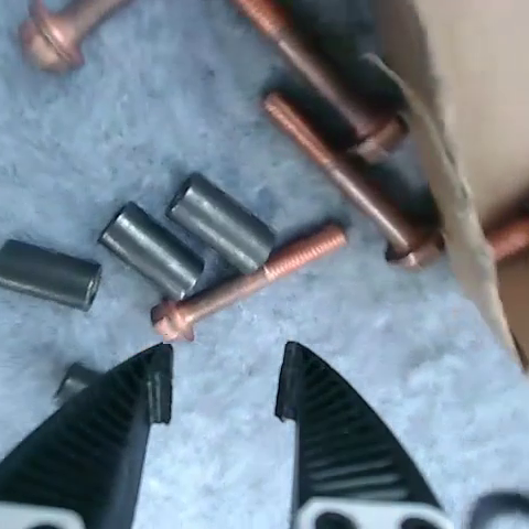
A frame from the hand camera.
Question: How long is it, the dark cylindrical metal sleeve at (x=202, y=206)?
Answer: Estimated 3.6 cm.

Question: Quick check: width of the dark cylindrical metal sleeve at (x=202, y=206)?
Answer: 1.7 cm wide.

